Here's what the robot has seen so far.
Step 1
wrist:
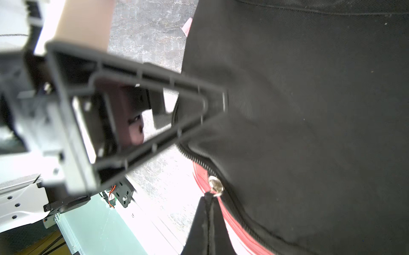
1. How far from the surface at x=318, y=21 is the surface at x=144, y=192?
0.453 m
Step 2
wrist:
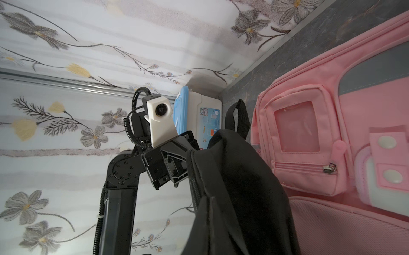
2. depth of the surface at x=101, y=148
0.666 m
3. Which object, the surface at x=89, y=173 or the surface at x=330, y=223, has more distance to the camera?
the surface at x=89, y=173
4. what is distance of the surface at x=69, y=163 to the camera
0.613 m
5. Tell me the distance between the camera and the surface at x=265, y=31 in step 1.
0.163 m
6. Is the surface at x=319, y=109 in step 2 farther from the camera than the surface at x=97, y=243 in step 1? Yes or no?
no
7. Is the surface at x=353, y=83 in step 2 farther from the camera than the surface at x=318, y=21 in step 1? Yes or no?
yes
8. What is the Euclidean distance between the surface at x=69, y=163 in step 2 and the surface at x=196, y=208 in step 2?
0.772 m
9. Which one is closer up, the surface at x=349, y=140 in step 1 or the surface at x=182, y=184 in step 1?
the surface at x=349, y=140 in step 1
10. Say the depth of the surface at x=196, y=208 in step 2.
0.110 m
